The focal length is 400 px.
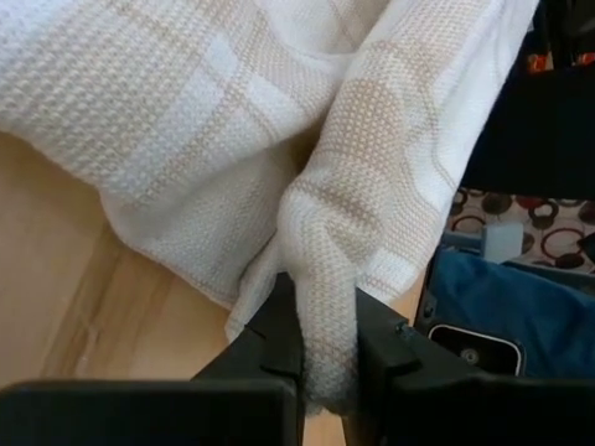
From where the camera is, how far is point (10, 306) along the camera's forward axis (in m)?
0.068

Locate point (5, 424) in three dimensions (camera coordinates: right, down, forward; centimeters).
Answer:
(-2.7, 1.8, 3.4)

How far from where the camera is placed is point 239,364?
6.0 cm

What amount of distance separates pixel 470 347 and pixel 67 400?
0.671 feet

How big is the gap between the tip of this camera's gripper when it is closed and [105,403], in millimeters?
78

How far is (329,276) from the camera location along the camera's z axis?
88 mm

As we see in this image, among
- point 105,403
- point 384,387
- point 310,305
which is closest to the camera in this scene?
point 105,403

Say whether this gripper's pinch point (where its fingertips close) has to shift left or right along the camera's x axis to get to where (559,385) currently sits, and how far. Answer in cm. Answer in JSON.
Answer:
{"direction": "right", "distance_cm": 2.0}

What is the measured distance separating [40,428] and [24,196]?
5.0cm

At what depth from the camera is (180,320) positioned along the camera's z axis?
10.5 centimetres

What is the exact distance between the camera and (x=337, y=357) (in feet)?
0.241

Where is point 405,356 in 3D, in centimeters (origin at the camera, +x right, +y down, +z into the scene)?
(1.7, 2.1, 6.3)

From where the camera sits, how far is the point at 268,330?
0.234ft

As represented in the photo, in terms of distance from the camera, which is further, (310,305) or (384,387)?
(310,305)

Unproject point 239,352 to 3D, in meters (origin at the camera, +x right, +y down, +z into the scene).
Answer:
(-0.009, 0.021, 0.063)

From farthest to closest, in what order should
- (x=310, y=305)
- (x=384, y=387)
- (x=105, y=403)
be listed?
(x=310, y=305) > (x=384, y=387) > (x=105, y=403)

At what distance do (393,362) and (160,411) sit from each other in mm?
38

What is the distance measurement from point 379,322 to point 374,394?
15 millimetres

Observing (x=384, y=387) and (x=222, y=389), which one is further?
(x=384, y=387)

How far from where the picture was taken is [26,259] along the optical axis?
7.0 cm

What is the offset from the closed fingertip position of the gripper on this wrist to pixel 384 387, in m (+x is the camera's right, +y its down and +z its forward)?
(0.009, 0.003, -0.051)

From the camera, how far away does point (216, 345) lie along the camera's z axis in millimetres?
115

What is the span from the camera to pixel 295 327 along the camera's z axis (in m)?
0.074
